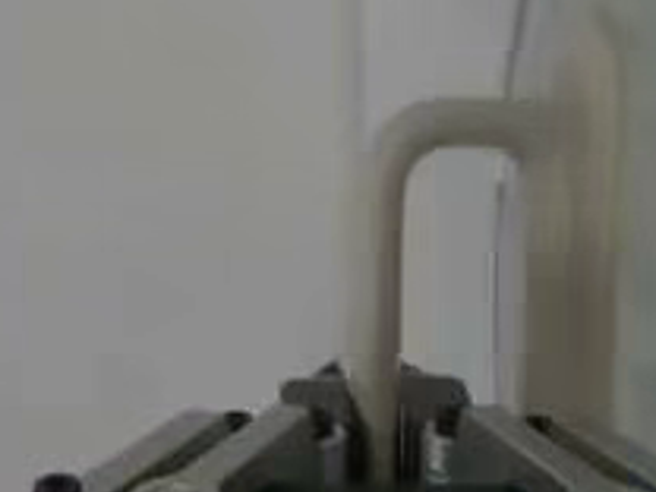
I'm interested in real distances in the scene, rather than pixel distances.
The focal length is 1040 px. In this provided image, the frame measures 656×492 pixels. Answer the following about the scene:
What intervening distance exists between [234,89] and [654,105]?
1.018ft

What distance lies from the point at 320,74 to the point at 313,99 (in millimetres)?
14

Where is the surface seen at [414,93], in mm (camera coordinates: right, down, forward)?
(39, -68, 456)

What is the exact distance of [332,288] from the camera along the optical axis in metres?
0.556

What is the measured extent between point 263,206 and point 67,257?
0.104 m

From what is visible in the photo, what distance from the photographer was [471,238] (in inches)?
16.07

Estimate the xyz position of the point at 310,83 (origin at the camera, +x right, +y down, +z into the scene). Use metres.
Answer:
(-0.009, -0.085, 0.535)

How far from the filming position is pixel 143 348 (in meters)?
0.551

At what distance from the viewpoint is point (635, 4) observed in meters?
0.259

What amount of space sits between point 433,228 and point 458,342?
0.051m

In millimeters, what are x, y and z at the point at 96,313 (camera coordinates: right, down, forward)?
(-120, 34, 546)

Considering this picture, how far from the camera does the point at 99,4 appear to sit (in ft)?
1.700

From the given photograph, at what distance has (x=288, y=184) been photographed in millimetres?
544

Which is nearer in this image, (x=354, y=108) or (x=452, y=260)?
(x=452, y=260)

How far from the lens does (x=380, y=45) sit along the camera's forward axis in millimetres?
510

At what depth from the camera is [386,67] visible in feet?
1.641

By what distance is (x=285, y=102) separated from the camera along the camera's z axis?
0.536 m
